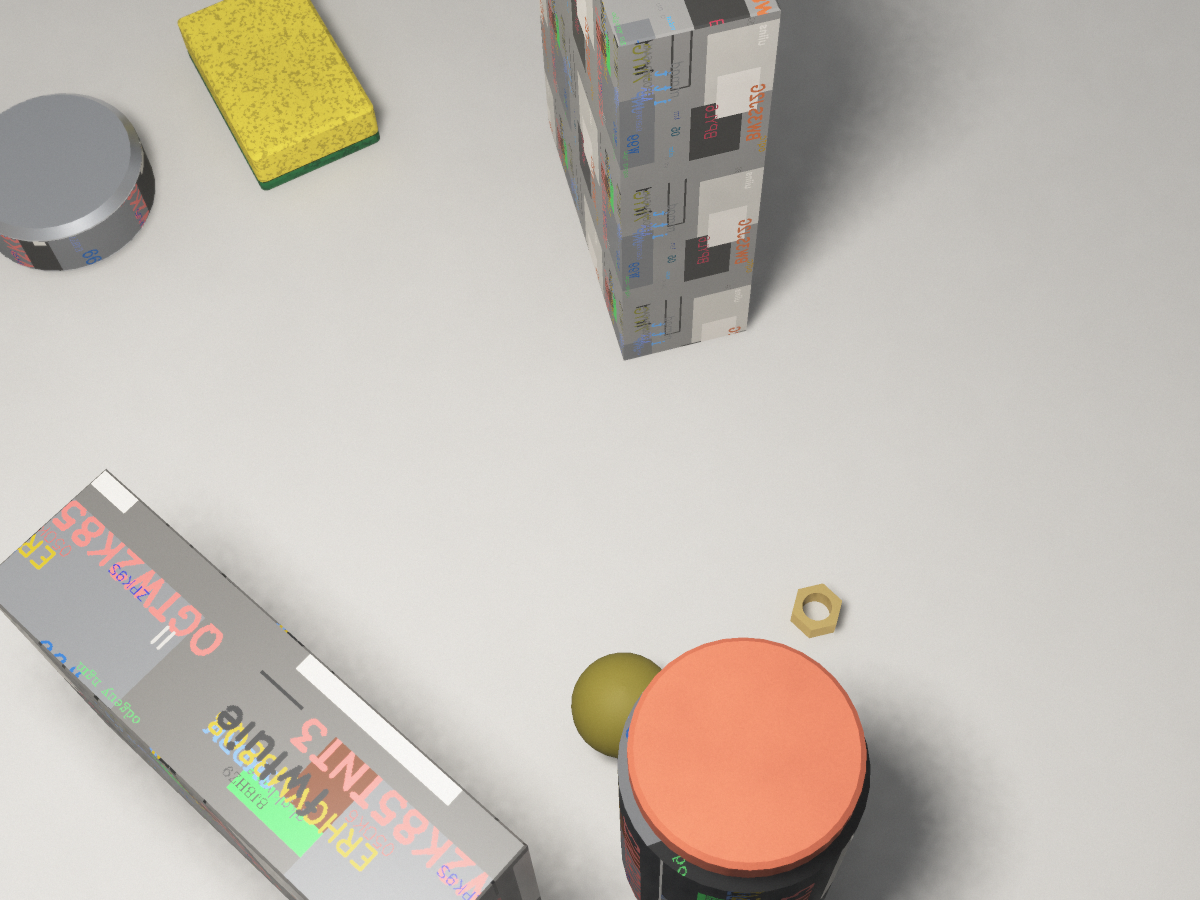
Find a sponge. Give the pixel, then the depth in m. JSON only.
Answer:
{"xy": [279, 85], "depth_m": 0.836}

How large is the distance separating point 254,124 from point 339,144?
42 millimetres

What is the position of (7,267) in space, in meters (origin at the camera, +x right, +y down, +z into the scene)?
(-0.285, -0.088, 0.826)

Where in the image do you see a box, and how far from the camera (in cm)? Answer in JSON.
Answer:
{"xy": [664, 154], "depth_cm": 65.9}

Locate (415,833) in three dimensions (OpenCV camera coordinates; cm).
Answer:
(-5.8, 12.1, 54.1)

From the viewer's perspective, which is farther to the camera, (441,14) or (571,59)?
(441,14)

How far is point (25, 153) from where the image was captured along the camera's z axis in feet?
2.666

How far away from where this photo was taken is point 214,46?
0.848m

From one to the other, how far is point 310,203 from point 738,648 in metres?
0.366

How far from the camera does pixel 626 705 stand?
0.679 m

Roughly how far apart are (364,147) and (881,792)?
400 millimetres

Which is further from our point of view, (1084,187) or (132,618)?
(1084,187)

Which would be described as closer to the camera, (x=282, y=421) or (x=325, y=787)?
(x=325, y=787)

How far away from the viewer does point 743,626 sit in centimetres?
73.7

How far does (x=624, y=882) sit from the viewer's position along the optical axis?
2.263ft

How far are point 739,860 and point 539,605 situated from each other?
21.1 cm

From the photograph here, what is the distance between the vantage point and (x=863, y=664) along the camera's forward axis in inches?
28.67

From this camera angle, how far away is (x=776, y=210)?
83.1 centimetres

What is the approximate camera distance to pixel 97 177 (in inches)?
31.71
